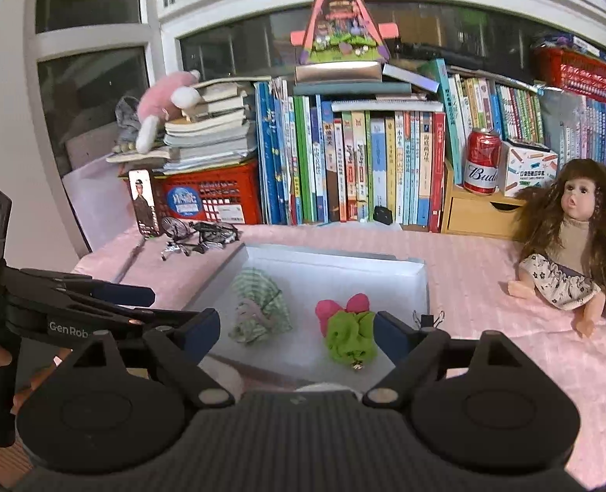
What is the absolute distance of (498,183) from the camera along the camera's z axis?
1.475 feet

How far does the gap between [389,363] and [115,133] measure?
784 mm

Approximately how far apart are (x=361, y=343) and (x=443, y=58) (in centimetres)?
49.9

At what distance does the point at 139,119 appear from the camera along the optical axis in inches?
21.30

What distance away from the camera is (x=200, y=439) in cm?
4.2

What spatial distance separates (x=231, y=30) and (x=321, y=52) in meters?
0.40

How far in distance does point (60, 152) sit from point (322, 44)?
621 mm

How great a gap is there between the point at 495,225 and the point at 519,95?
0.876ft

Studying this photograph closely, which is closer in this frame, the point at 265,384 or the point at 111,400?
the point at 111,400

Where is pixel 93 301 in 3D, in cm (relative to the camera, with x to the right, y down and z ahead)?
(-11.5, 3.1, 12.7)

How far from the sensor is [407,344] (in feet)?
0.32

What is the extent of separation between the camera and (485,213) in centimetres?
46.6

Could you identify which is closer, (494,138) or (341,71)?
(494,138)

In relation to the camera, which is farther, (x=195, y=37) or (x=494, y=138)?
(x=195, y=37)

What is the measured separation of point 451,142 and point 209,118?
1.517ft

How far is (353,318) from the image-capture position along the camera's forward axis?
29.4 centimetres

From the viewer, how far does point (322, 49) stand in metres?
0.48

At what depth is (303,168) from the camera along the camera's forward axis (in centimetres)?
56.2

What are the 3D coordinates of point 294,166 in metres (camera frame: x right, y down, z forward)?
(-0.017, -0.154, 0.545)

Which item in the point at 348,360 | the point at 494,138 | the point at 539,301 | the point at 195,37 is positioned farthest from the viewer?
the point at 195,37

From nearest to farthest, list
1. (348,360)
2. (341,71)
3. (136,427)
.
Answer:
(136,427) < (348,360) < (341,71)

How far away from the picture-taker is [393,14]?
19.60 inches

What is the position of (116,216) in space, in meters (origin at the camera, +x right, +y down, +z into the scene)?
(-0.477, -0.076, 0.630)
